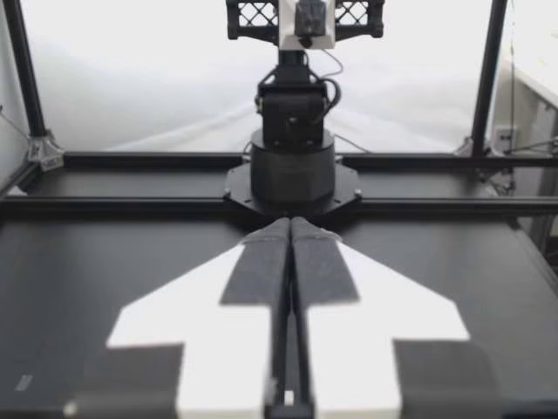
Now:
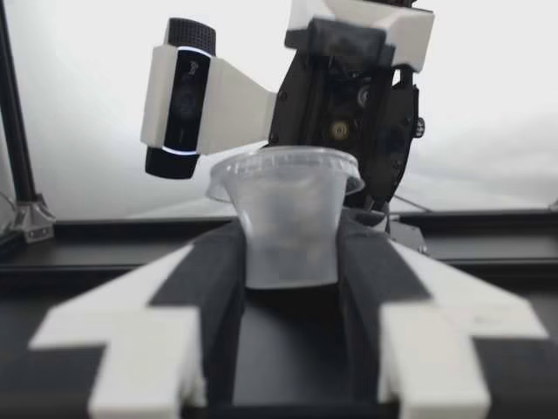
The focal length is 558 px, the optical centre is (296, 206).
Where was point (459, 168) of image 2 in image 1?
[391, 114]
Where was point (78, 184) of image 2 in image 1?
[77, 118]
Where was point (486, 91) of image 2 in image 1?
[416, 55]
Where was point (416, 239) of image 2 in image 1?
[353, 181]
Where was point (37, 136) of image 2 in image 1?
[41, 77]
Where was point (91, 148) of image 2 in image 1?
[88, 88]
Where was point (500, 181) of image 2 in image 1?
[422, 126]
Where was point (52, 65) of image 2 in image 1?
[53, 17]
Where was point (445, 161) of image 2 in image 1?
[380, 107]
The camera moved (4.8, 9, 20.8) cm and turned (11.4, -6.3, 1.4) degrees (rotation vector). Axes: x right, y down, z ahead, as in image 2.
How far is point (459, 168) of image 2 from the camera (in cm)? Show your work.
Same point in image 1: (391, 114)
Lens distortion: small
With the camera's turn undone = (391, 114) rotated by (-11.4, 6.3, -1.4) degrees = (453, 222)
Shift in y = 222 - 168 = 54 px
Pixels from centre = 222 - 206 = 16 px
Depth = (focal length * move down - pixels from centre * move ahead) / shift = (558 * 9 - 16 * 20.8) / 54 = (5022 - 332.8) / 54 = 4689.2 / 54 = 86.8 cm
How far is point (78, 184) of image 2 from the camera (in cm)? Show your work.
Same point in image 1: (77, 118)
Lens distortion: small
With the camera's turn undone = (77, 118) rotated by (-11.4, 6.3, -1.4) degrees = (146, 235)
Shift in x = 146 - 78 = 68 px
Pixels from centre = 146 - 296 = -150 px
Depth = (focal length * move right - pixels from centre * move ahead) / shift = (558 * 4.8 - (-150) * 20.8) / 68 = (2678.4 - (-3120)) / 68 = 5798.4 / 68 = 85.3 cm
